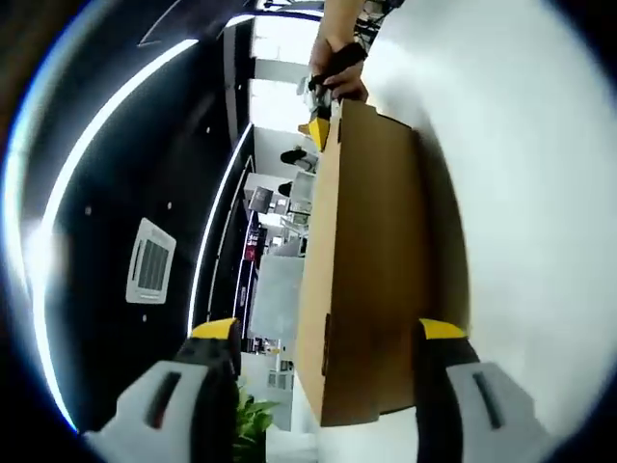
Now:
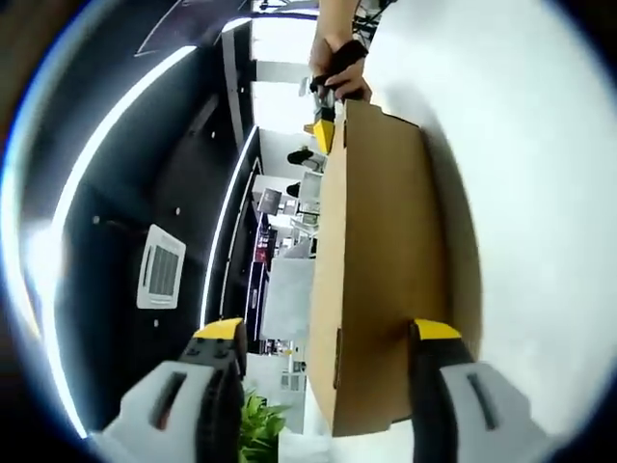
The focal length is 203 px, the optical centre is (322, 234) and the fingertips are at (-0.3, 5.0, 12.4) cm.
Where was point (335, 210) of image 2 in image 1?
[327, 206]
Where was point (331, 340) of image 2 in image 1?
[319, 338]
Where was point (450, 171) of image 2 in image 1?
[440, 172]
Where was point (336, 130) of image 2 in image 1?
[331, 128]
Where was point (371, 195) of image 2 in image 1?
[364, 192]
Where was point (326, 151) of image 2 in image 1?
[320, 148]
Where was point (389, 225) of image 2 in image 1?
[381, 221]
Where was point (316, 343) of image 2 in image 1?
[304, 341]
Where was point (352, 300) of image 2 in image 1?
[340, 299]
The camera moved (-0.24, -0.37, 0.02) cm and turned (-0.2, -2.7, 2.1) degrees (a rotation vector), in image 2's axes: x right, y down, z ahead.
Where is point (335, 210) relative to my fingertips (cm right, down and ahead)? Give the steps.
In image 1: (327, 206)
Lens distortion: small
Without the rotation = (327, 206) rotated by (0.2, 2.7, -2.1) degrees = (336, 205)
Parallax in y = 205 - 210 = -5 px, too small to triangulate
Depth ≈ 17.8 cm
Right of the camera = (x - centre x) · depth / focal length = (335 - 322) · 17.8 / 203 = 1.1 cm
Down from the camera = (y - centre y) · depth / focal length = (210 - 234) · 17.8 / 203 = -2.1 cm
From the fingertips = (right, down, depth) - fingertips = (1.1, -2.1, 17.8) - (-0.3, 5.0, 12.4) = (1.4, -7.1, 5.4) cm
Between the fingers? no
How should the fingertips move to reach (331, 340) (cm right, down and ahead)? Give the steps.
In image 1: (319, 338)
Lens distortion: small
Without the rotation = (319, 338) rotated by (0.2, 2.7, -2.1) degrees = (332, 337)
Parallax in y = 337 - 340 = -3 px, too small to triangulate
Depth ≈ 13.5 cm
Right of the camera ≈ 0.6 cm
Down from the camera ≈ 7.8 cm
From the fingertips = (right, down, depth) - fingertips = (0.6, 7.8, 13.5) - (-0.3, 5.0, 12.4) = (0.9, 2.8, 1.1) cm
Between the fingers? no
